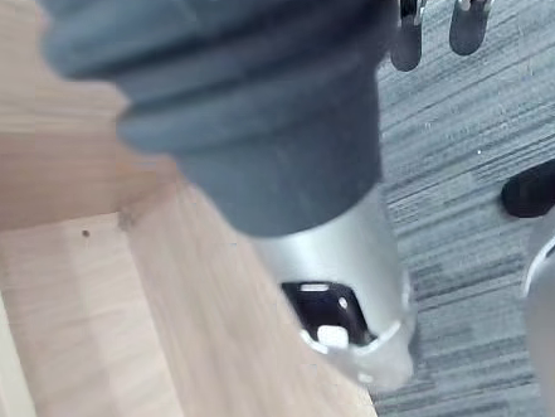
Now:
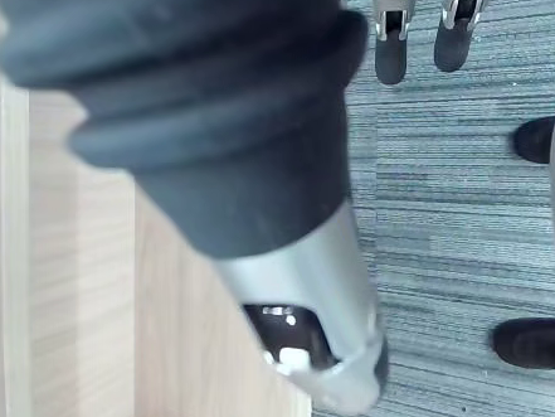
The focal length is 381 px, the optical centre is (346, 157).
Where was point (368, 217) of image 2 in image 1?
hidden
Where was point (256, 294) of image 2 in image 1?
on the gripper
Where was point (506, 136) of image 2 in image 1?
[495, 202]
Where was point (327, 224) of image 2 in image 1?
on the gripper
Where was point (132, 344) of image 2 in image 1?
out of view
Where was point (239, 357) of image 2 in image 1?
out of view
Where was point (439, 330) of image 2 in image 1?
out of view
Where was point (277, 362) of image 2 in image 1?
on the gripper
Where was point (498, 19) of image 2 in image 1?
[439, 101]
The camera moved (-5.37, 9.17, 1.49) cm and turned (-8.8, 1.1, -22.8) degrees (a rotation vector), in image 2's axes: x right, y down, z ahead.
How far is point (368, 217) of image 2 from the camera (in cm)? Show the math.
Same point in image 1: hidden, so can't triangulate
Depth by eye ≈ 65.7 cm
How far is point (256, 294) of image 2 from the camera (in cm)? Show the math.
Same point in image 1: it moves with the camera, so can't triangulate
Depth by eye ≈ 6.8 cm
